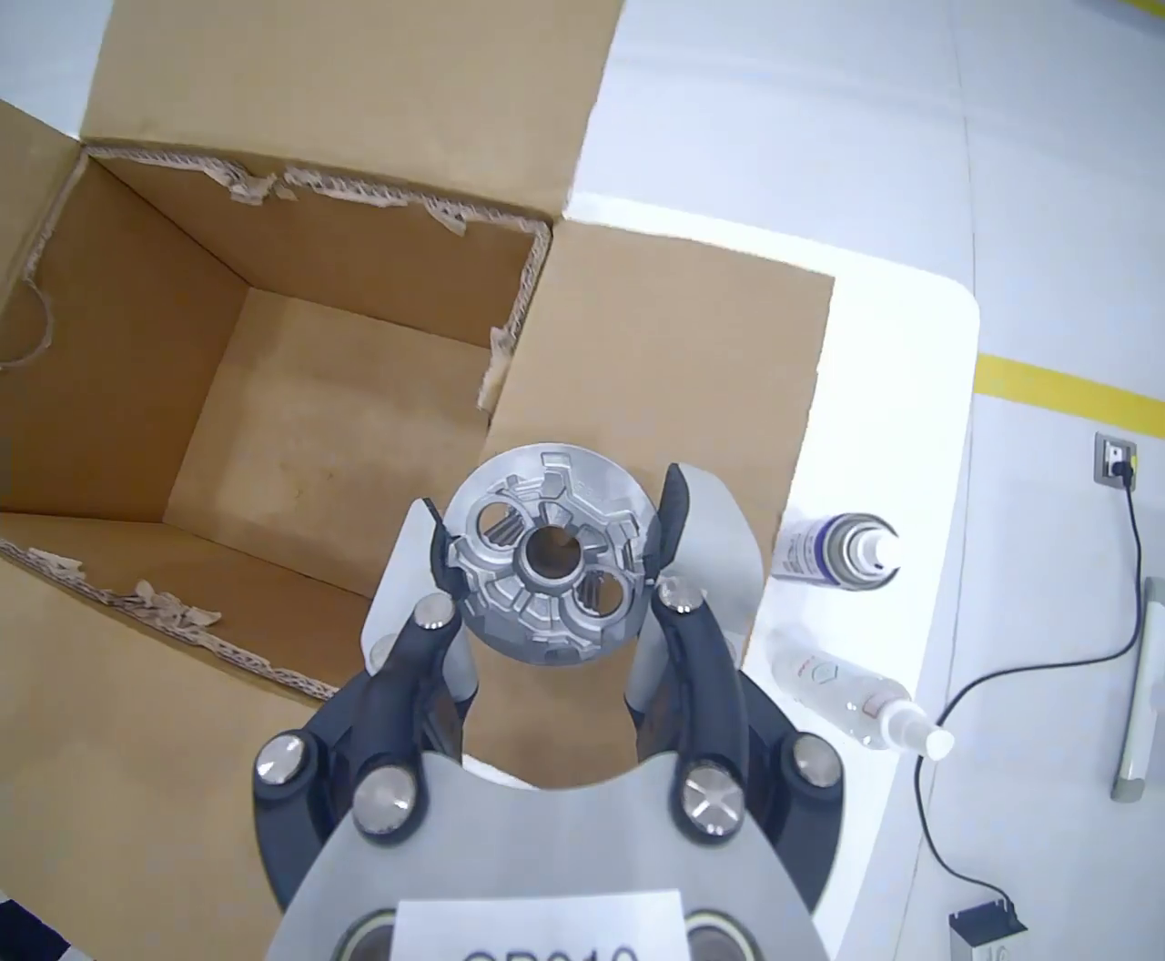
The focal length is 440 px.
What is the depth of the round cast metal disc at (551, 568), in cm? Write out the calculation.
Actual span ≈ 5.6 cm
Edge pixels: (551, 444), (551, 664)
Span in the image = 664 - 444 = 220 px
Distance from the camera = focal length · actual span / span in the image = 440 · 5.6 / 220 = 11.2 cm
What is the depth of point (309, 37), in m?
0.198
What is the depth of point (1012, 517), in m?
0.852
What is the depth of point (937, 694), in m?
0.805
